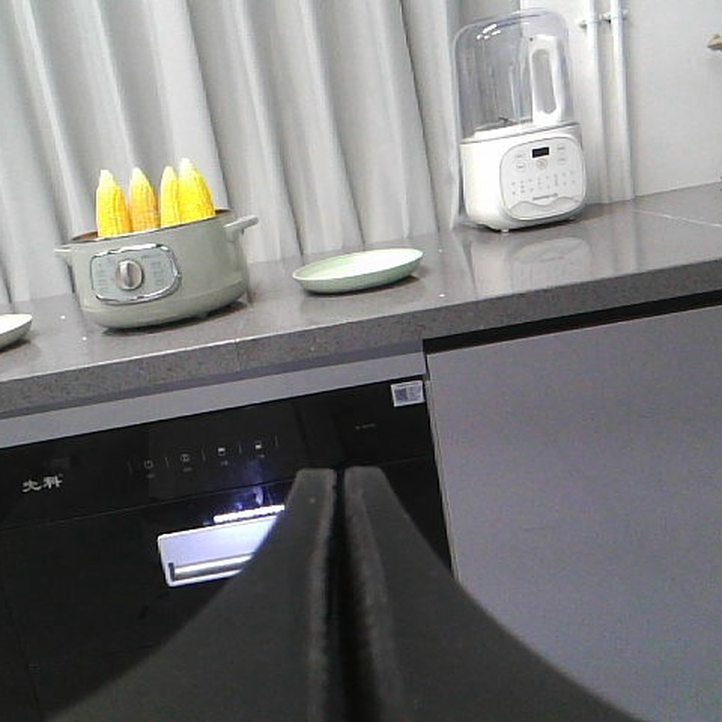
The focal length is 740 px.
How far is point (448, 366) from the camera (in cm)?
93.2
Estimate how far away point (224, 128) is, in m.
1.47
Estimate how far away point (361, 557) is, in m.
0.09
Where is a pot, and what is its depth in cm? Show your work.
Location: (176, 271)
Edge pixels: (76, 287), (243, 257)
Apparent span = sqrt((243 - 76)^2 + (287 - 257)^2) = 170 px
Real span ≈ 23.6 cm
Depth = focal length * real span / apparent span = 740 * 23.6 / 170 = 102.7 cm
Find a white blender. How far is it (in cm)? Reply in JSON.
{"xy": [524, 166], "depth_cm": 128.1}
